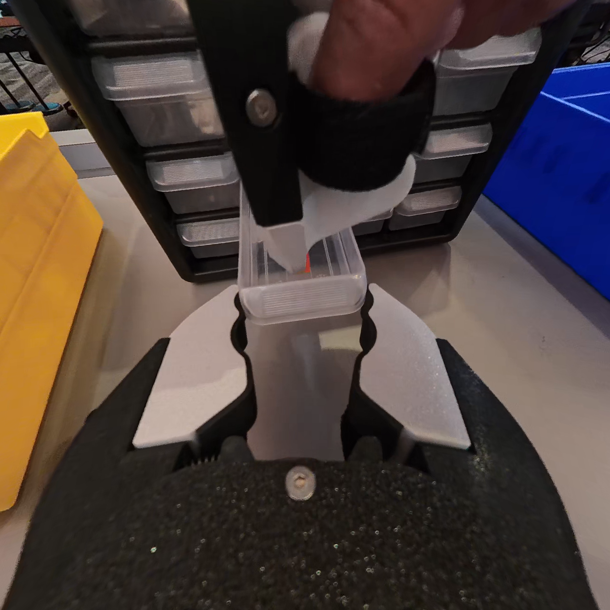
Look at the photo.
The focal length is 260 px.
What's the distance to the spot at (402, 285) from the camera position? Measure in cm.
23.4 cm.
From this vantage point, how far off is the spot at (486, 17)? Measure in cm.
6.8 cm.
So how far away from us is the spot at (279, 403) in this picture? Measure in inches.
6.9 in.
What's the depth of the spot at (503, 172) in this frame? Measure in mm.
278 mm.
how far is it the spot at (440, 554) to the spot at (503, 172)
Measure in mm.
358 mm.
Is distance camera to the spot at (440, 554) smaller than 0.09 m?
Yes.
